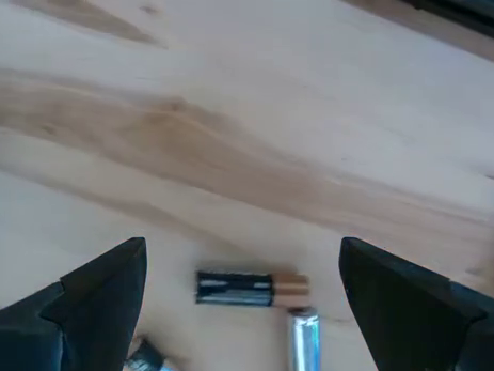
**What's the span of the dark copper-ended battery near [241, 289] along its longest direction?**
2.0 inches

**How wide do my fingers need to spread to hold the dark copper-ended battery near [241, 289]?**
0.5 inches

